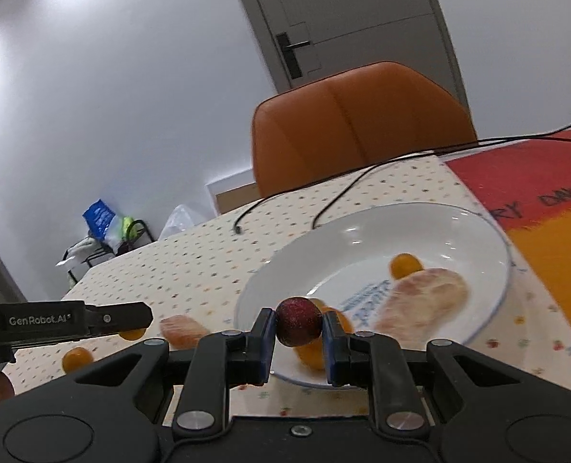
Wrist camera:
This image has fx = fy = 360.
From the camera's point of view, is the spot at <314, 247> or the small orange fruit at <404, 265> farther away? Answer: The spot at <314, 247>
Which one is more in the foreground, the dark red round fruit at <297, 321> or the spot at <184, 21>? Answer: The dark red round fruit at <297, 321>
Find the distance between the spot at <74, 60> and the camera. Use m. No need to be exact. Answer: Approx. 1.6 meters
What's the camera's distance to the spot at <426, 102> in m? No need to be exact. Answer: Approx. 0.7 meters
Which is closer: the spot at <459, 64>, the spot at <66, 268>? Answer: The spot at <459, 64>
